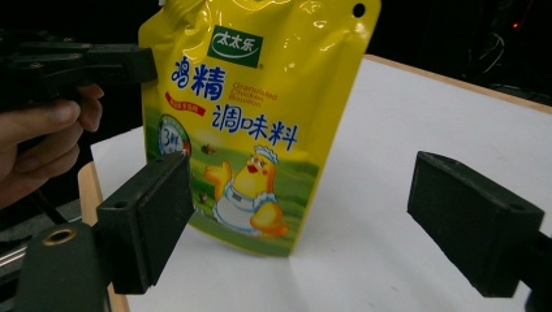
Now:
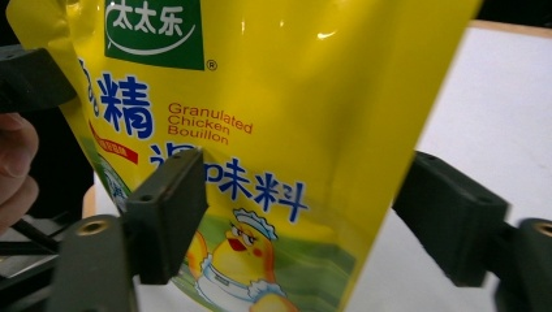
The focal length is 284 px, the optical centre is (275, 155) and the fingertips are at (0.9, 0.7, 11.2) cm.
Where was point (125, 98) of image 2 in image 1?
[210, 77]
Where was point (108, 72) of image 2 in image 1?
[205, 63]
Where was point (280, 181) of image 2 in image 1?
[285, 125]
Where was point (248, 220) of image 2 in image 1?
[262, 152]
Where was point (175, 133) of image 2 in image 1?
[232, 99]
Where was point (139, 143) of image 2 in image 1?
[209, 103]
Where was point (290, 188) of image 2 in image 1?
[290, 129]
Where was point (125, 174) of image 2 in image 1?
[189, 124]
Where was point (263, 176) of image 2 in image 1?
[277, 123]
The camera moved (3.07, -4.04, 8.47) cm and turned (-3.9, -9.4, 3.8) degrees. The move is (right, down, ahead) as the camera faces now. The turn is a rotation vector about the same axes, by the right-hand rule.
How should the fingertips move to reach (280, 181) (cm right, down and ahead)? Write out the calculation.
Same point in image 1: (285, 125)
Lens distortion: small
With the camera's turn undone = (285, 125) rotated by (3.9, 9.4, -3.8) degrees = (330, 102)
Disparity in y = 102 - 181 = -79 px
Pixels from centre = 102 - 155 = -53 px
Depth = (focal length * move down - pixels from centre * move ahead) / disparity = (284 * (-4.04) - (-53) * 8.47) / (-79) = (-1147.36 - (-448.91)) / (-79) = -698.45 / (-79) = 8.8 cm
Right of the camera = (x - centre x) * depth / focal length = (280 - 275) * 8.8 / 284 = 0.2 cm
Down from the camera = (y - centre y) * depth / focal length = (181 - 155) * 8.8 / 284 = 0.8 cm
Offset = (right, down, depth) - fingertips = (0.2, 0.8, 8.8) - (0.9, 0.7, 11.2) = (-0.7, 0.1, -2.4) cm
If I closed now, would that point be between the fingertips? yes
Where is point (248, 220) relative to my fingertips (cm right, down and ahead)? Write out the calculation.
Same point in image 1: (262, 152)
Lens distortion: small
With the camera's turn undone = (262, 152) rotated by (3.9, 9.4, -3.8) degrees = (308, 132)
Disparity in y = 132 - 220 = -88 px
Pixels from centre = 132 - 155 = -23 px
Depth = (focal length * move down - pixels from centre * move ahead) / disparity = (284 * (-4.04) - (-23) * 8.47) / (-88) = (-1147.36 - (-194.81)) / (-88) = -952.55 / (-88) = 10.8 cm
Right of the camera = (x - centre x) * depth / focal length = (248 - 275) * 10.8 / 284 = -1.0 cm
Down from the camera = (y - centre y) * depth / focal length = (220 - 155) * 10.8 / 284 = 2.5 cm
Offset = (right, down, depth) - fingertips = (-1.0, 2.5, 10.8) - (0.9, 0.7, 11.2) = (-1.9, 1.8, -0.4) cm
If I closed now, would that point be between the fingertips? maybe
